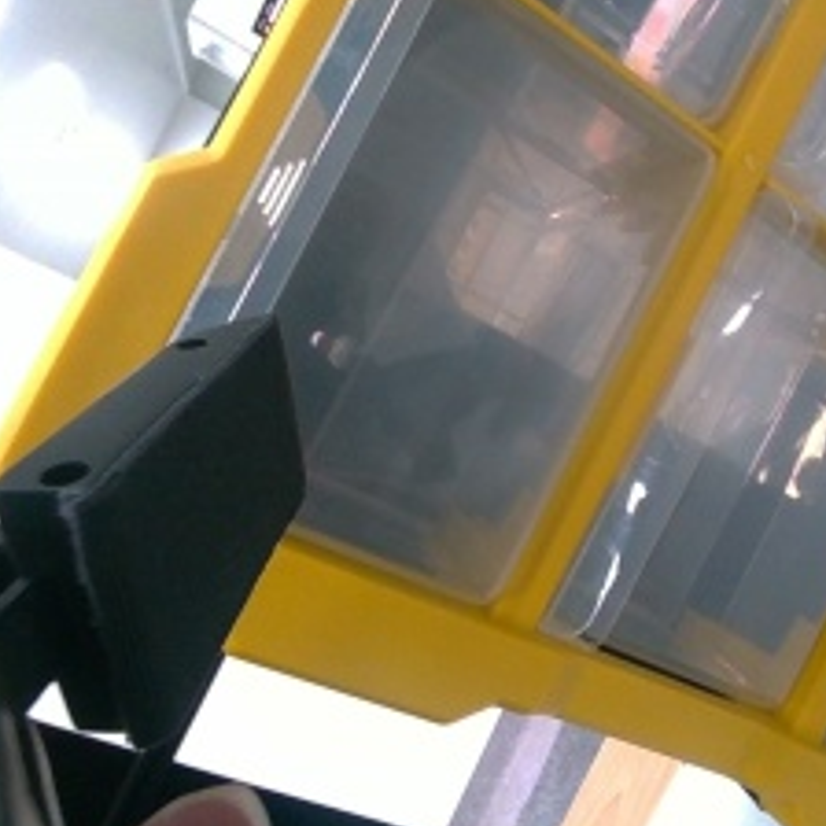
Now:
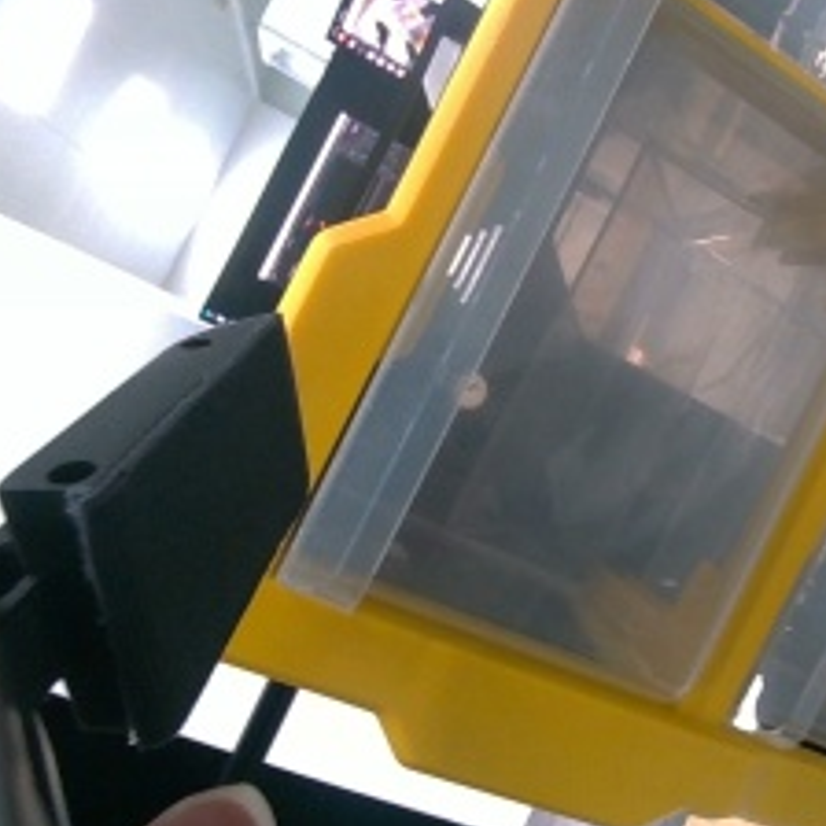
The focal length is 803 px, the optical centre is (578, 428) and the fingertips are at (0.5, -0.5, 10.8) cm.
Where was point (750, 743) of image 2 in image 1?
[558, 646]
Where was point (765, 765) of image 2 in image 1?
[573, 666]
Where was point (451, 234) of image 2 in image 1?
[265, 168]
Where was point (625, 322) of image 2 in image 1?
[464, 275]
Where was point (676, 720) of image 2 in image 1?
[489, 622]
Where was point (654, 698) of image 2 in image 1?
[467, 601]
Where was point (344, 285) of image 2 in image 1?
[166, 214]
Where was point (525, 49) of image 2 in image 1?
[335, 6]
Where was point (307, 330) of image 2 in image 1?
[129, 256]
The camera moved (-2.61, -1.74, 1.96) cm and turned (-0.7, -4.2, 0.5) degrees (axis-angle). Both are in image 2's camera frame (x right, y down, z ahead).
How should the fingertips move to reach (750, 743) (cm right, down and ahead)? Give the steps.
Same point in image 1: (558, 646)
Lens distortion: small
Without the rotation = (558, 646) rotated by (0.7, 4.2, -0.5) degrees = (619, 636)
Disparity in x = 619 - 750 = -131 px
Pixels from centre = 619 - 578 = 41 px
Depth = (focal length * move right - pixels from centre * move ahead) / disparity = (803 * (-2.61) - 41 * 1.96) / (-131) = (-2095.83 - 80.36) / (-131) = -2176.19 / (-131) = 16.6 cm
Right of the camera = (x - centre x) * depth / focal length = (750 - 578) * 16.6 / 803 = 3.6 cm
Down from the camera = (y - centre y) * depth / focal length = (743 - 428) * 16.6 / 803 = 6.5 cm
From the fingertips = (right, down, depth) - fingertips = (3.6, 6.5, 16.6) - (0.5, -0.5, 10.8) = (3.1, 7.0, 5.8) cm
Is that point where the fingertips would close? no
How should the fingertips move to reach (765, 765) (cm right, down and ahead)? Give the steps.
Same point in image 1: (573, 666)
Lens distortion: small
Without the rotation = (573, 666) rotated by (0.7, 4.2, -0.5) degrees = (634, 656)
Disparity in x = 634 - 765 = -131 px
Pixels from centre = 634 - 578 = 56 px
Depth = (focal length * move right - pixels from centre * move ahead) / disparity = (803 * (-2.61) - 56 * 1.96) / (-131) = (-2095.83 - 109.76) / (-131) = -2205.59 / (-131) = 16.8 cm
Right of the camera = (x - centre x) * depth / focal length = (765 - 578) * 16.8 / 803 = 3.9 cm
Down from the camera = (y - centre y) * depth / focal length = (765 - 428) * 16.8 / 803 = 7.1 cm
From the fingertips = (right, down, depth) - fingertips = (3.9, 7.1, 16.8) - (0.5, -0.5, 10.8) = (3.4, 7.6, 6.0) cm
Is that point where the fingertips would close? no
